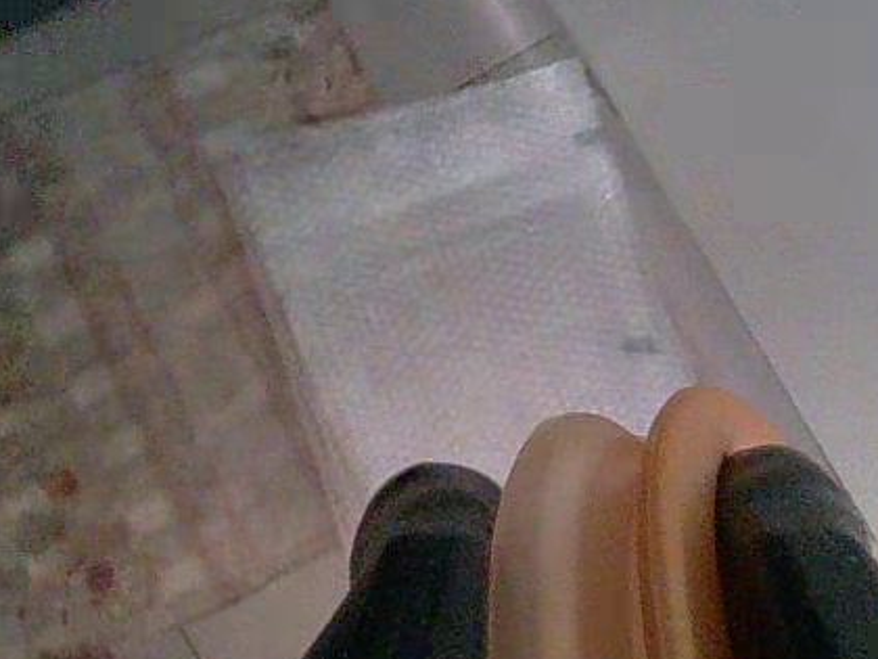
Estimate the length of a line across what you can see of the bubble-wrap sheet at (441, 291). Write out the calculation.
Actual size ≈ 27.4 cm
Edges: (295, 339), (635, 228)
Apparent size = √((635 - 295)² + (339 - 228)²) = 358 px
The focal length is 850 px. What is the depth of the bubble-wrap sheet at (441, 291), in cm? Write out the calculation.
Depth = focal length · actual size / apparent size = 850 · 27.4 / 358 = 65.1 cm
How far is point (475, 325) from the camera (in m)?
0.646
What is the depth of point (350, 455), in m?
0.638
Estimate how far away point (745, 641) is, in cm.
7.2
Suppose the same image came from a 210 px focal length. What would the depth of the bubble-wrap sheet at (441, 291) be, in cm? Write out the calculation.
Depth = focal length · actual size / apparent size = 210 · 27.4 / 358 = 16.1 cm
